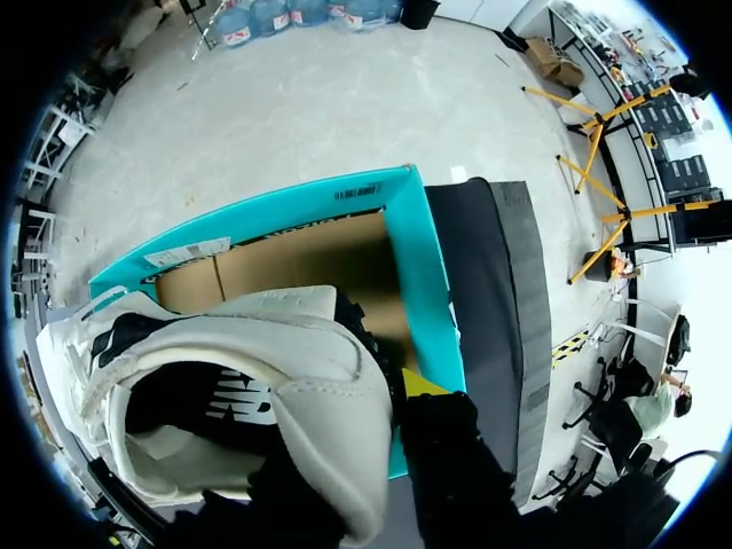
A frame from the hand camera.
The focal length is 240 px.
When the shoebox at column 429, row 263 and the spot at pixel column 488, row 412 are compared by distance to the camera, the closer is the shoebox at column 429, row 263.
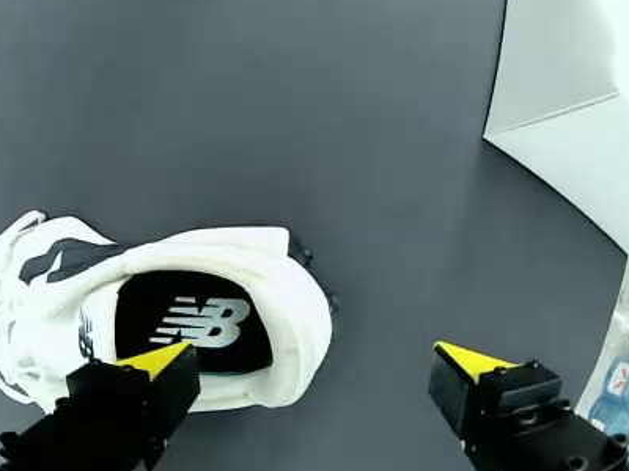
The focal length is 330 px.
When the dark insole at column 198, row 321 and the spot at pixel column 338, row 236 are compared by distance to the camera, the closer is the dark insole at column 198, row 321.
